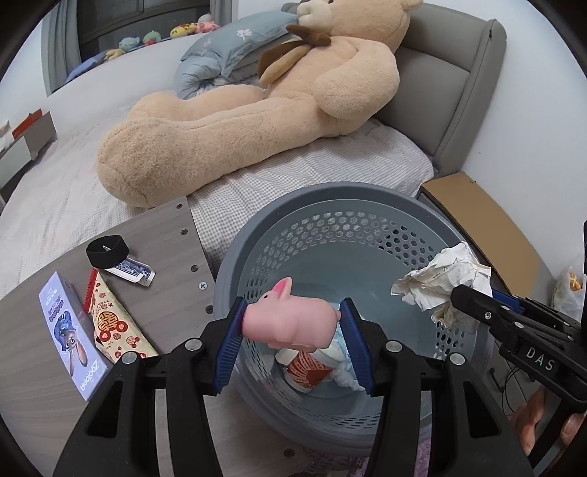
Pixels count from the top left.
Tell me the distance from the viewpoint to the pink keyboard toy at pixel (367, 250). Not in frame.
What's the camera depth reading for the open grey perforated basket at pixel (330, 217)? Approximately 269 mm.
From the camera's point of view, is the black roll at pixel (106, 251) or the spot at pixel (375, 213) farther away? The spot at pixel (375, 213).
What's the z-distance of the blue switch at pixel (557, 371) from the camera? Not visible.
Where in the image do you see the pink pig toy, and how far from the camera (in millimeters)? (289, 323), 98 mm
